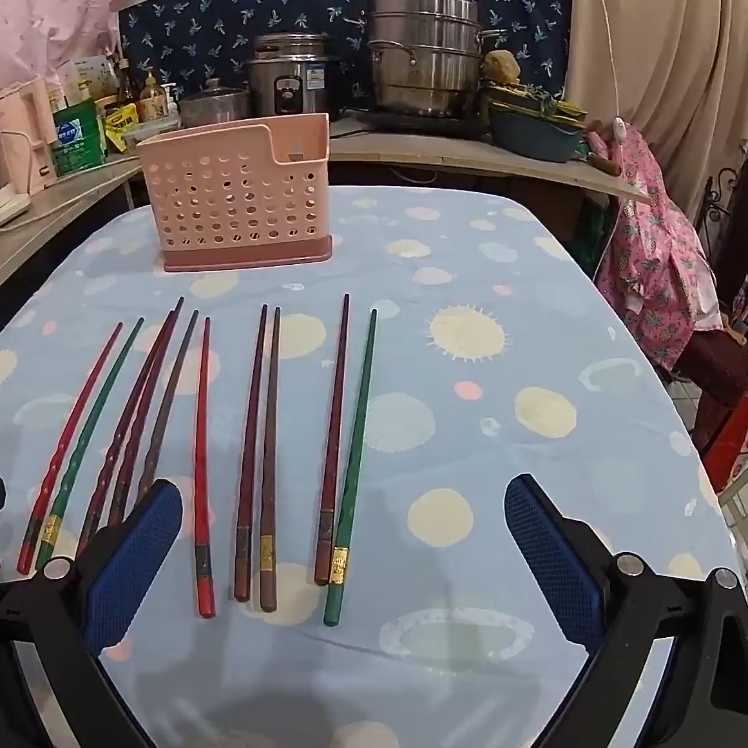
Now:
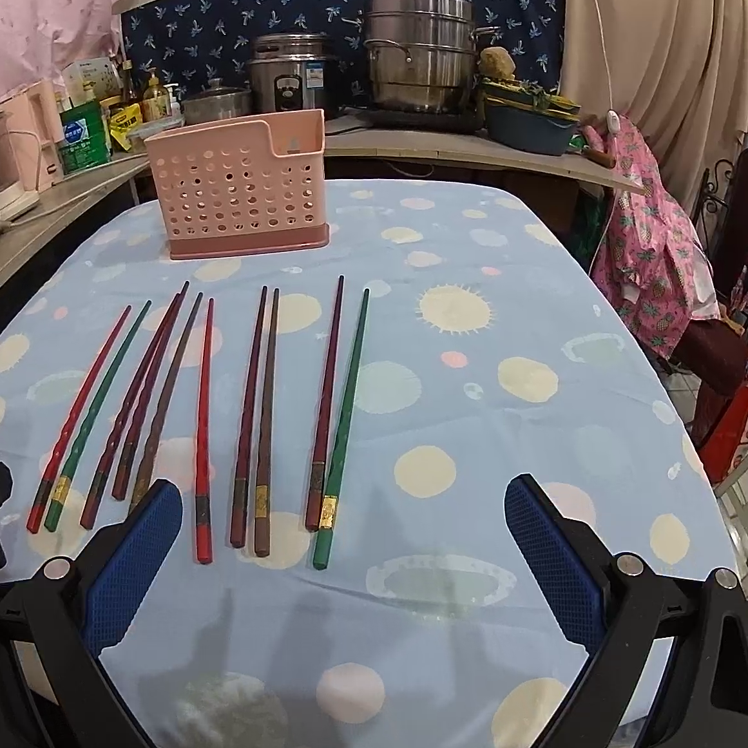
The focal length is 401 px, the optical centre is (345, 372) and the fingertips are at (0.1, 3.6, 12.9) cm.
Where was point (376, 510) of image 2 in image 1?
[390, 560]
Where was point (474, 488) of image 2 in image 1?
[492, 534]
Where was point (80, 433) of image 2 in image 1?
[69, 467]
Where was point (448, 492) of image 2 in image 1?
[466, 540]
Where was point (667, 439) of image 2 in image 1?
[683, 472]
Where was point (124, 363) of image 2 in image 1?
[115, 387]
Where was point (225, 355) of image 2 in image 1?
[223, 383]
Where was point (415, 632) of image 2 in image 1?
[431, 689]
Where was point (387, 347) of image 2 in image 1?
[397, 377]
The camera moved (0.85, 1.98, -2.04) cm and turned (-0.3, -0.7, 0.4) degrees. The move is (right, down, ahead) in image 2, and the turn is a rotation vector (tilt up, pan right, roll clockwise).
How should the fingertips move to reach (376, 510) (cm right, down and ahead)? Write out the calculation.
Same point in image 1: (390, 560)
Lens distortion: too large to triangulate
Depth by eye ≈ 20.4 cm
Right of the camera ≈ 1.7 cm
Down from the camera ≈ 7.4 cm
Offset = (right, down, depth) - fingertips = (1.7, 7.4, 20.4) - (0.1, 3.6, 12.9) = (1.6, 3.8, 7.5) cm
If I closed now, would that point be between the fingertips? no
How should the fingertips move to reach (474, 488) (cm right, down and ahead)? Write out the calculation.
Same point in image 1: (492, 534)
Lens distortion: too large to triangulate
Depth by eye ≈ 20.8 cm
Right of the camera ≈ 7.2 cm
Down from the camera ≈ 6.5 cm
Offset = (right, down, depth) - fingertips = (7.2, 6.5, 20.8) - (0.1, 3.6, 12.9) = (7.1, 2.9, 7.9) cm
If I closed now, would that point be between the fingertips? no
